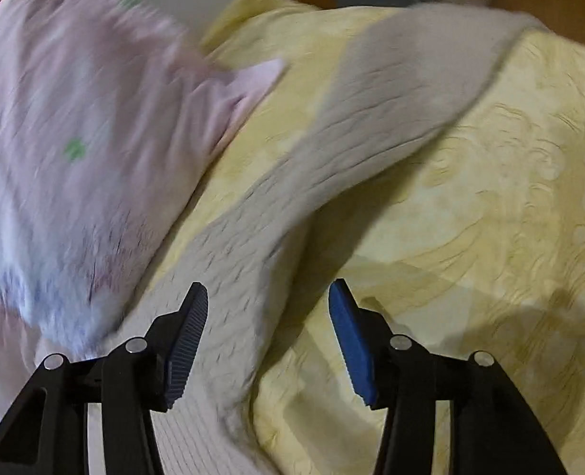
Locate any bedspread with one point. (508, 214)
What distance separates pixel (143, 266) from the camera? Roughly 262 millimetres.
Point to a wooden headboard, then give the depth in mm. Not visible.
